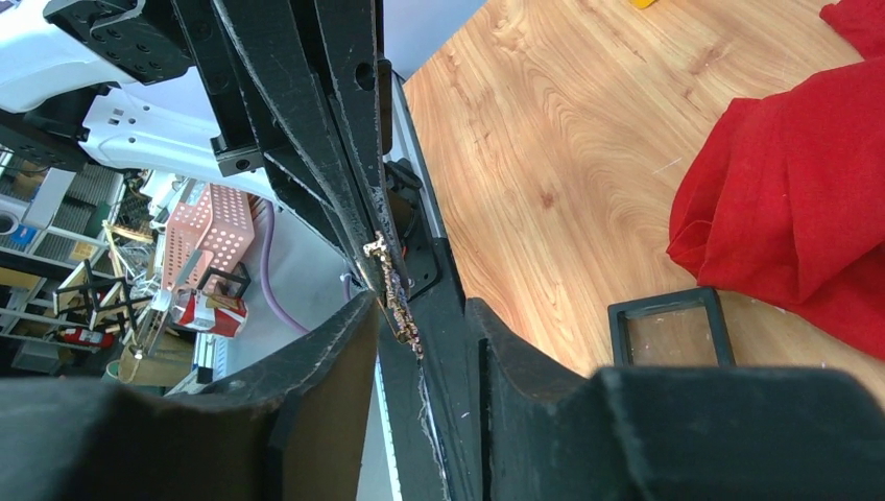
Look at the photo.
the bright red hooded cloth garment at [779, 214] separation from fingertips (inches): 9.3
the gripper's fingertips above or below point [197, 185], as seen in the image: below
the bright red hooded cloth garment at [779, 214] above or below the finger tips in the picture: above
